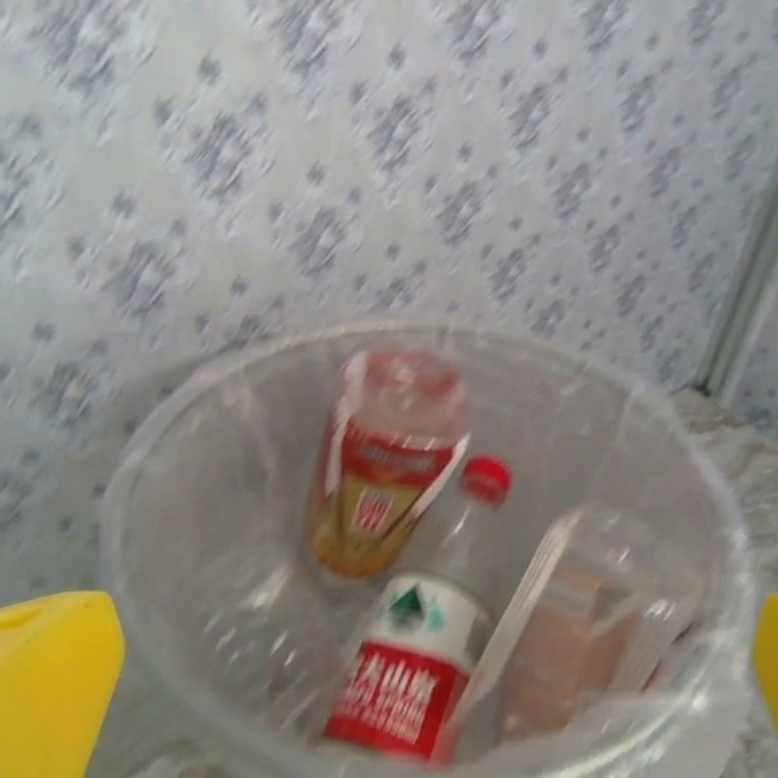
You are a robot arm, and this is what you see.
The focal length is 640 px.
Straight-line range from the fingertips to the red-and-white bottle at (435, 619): 24.1 centimeters.
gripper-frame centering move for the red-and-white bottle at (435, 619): Right 0.1 centimeters; down 17.1 centimeters.
